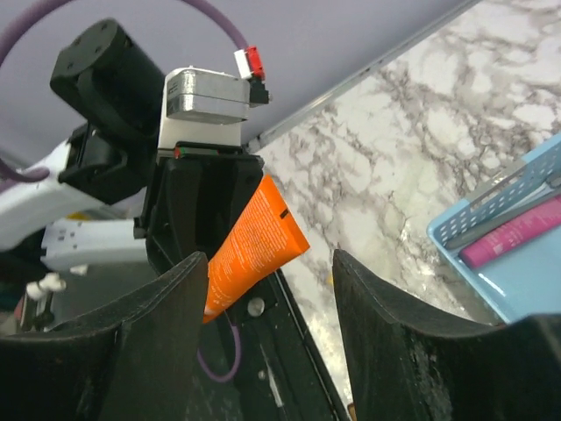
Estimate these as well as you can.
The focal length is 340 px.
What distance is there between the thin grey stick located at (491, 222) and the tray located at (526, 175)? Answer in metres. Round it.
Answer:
~0.07 metres
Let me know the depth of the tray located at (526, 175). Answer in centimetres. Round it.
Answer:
~42 centimetres
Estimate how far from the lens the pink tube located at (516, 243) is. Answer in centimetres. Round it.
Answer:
~43 centimetres
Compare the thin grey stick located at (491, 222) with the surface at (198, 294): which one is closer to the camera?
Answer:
the surface at (198, 294)
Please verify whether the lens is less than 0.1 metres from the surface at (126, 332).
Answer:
yep
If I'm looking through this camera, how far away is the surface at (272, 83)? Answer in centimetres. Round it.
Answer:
~69 centimetres
